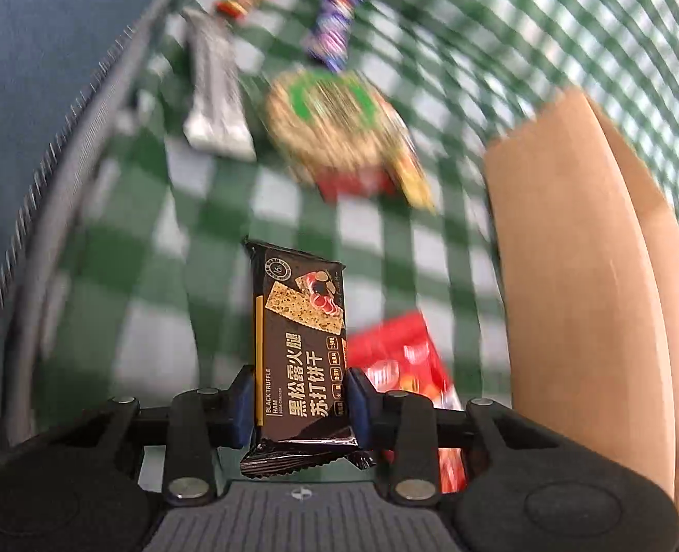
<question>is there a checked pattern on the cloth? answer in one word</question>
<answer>yes</answer>
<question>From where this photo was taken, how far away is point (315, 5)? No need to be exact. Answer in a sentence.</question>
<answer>That's 0.32 metres.</answer>
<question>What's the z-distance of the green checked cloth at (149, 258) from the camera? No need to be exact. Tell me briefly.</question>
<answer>About 0.15 metres from the camera.</answer>
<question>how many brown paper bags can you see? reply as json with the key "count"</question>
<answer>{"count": 1}</answer>
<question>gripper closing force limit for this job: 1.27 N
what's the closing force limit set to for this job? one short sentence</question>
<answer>the closing force limit is 1.27 N.</answer>
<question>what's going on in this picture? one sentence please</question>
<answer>a black gripper is around a dark snack packet on a green and white checked cloth, with other packaged snacks and a brown paper bag nearby.</answer>
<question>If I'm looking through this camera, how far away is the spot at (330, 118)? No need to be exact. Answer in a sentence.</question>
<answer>I'd estimate 0.22 metres.</answer>
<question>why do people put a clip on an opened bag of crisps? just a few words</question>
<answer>to keep them from going stale</answer>
